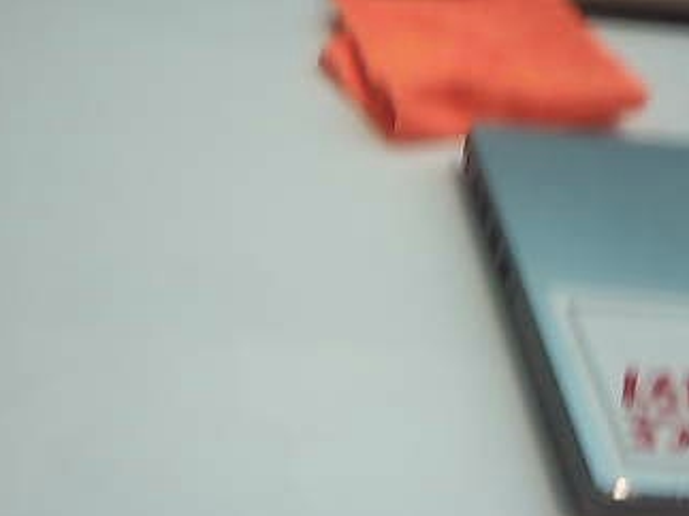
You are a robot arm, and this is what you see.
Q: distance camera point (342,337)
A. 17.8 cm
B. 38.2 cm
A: B
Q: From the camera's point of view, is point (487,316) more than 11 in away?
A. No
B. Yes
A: B
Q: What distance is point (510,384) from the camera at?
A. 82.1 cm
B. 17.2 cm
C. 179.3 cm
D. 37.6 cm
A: D
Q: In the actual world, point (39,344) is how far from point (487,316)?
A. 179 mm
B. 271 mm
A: A
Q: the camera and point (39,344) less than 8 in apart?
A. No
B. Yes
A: A
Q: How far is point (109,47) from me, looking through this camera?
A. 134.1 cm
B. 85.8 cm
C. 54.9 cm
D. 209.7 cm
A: C
